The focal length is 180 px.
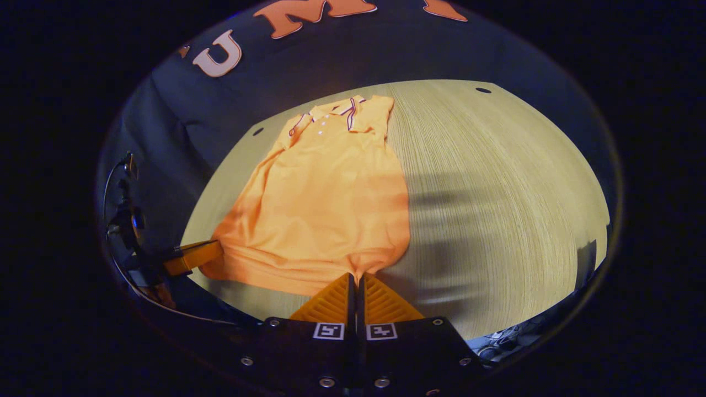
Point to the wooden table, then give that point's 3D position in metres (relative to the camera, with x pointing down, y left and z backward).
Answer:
[496, 182], at (-0.030, -0.184, -0.171)

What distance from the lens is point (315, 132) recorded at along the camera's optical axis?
1.182 ft

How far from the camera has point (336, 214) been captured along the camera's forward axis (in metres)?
0.217

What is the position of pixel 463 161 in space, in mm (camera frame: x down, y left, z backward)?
(-65, -152, -206)

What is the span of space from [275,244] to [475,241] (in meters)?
0.241

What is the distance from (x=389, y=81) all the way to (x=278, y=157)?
500 mm

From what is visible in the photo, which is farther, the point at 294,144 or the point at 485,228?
the point at 294,144

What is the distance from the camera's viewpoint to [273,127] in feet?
1.679

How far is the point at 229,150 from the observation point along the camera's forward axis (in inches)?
27.90

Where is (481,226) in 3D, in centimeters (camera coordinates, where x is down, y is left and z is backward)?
(2.9, -13.8, -15.2)

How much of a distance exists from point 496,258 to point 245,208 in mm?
376

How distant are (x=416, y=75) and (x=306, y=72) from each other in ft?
1.268

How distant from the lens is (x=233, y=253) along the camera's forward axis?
22.2 cm

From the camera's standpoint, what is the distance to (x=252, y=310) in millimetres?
167

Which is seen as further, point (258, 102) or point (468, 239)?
point (258, 102)

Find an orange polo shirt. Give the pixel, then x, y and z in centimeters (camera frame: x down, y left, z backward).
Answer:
[325, 209], at (1.0, 3.6, -22.5)

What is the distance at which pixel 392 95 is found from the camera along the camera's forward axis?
404mm

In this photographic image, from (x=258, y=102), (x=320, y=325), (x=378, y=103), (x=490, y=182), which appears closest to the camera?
(x=320, y=325)

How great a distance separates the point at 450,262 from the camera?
0.146 meters
